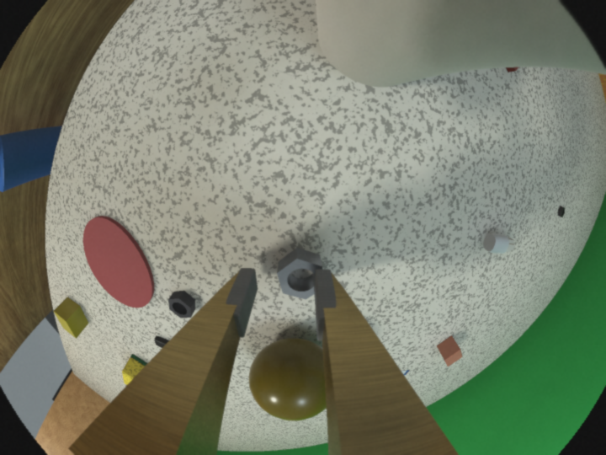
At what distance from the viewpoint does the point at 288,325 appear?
0.496ft

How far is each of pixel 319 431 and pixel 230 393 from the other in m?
0.25

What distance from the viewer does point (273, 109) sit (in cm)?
9.7

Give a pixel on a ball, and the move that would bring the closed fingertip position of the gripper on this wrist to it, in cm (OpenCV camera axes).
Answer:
[289,379], offset (0.2, 6.2, -1.3)

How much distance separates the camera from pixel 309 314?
0.483 ft

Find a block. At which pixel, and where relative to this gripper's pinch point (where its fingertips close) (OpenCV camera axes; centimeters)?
[449, 350], offset (16.5, 10.0, 4.1)

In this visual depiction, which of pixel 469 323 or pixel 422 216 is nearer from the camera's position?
pixel 422 216

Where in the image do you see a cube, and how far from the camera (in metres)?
(80, 314), 0.153 metres

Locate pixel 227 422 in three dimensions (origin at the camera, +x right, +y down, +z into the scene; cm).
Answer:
(-14.5, 37.4, 26.7)

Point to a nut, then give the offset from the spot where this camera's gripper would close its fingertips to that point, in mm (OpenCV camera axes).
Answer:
(295, 283), offset (6, 5, 10)

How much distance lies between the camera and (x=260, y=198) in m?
0.12

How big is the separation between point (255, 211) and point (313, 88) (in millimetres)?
74

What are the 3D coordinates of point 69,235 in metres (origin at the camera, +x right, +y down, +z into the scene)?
(-0.233, 0.008, 0.119)

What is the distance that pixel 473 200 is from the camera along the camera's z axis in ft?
0.38

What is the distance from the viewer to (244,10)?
0.07 meters

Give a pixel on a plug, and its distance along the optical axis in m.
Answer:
(160, 341), 0.156 m

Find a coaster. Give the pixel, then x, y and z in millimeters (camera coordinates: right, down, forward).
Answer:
(118,262), at (-150, 28, 125)

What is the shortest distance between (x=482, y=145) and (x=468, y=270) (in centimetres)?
10.1

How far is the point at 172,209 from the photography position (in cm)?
11.5

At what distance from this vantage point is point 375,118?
99mm

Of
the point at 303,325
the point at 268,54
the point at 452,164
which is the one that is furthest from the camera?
the point at 303,325

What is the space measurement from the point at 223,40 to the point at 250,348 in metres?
0.23

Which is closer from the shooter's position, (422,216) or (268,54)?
(268,54)
